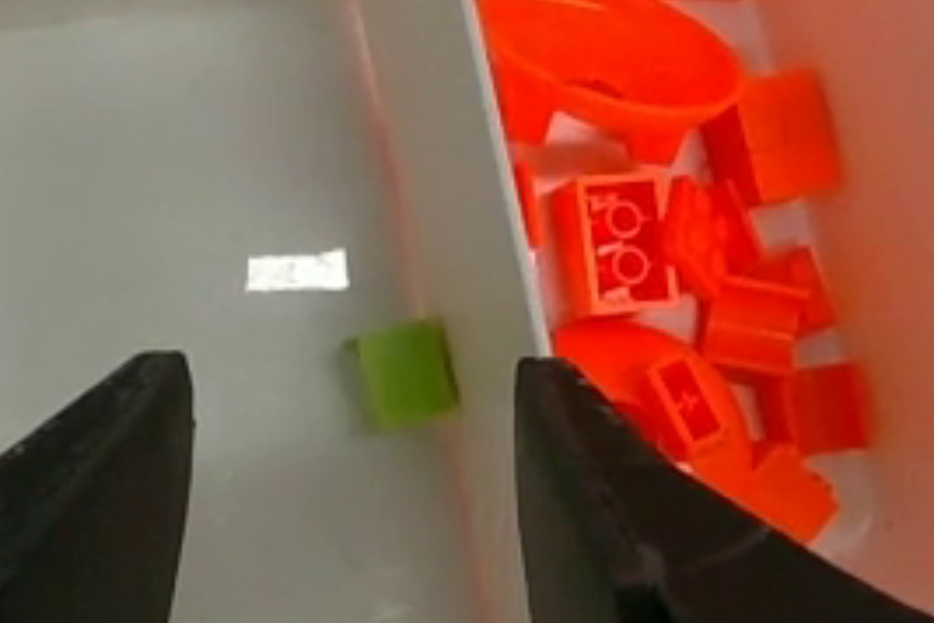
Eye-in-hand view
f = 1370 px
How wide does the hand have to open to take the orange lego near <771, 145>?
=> 2.2 centimeters
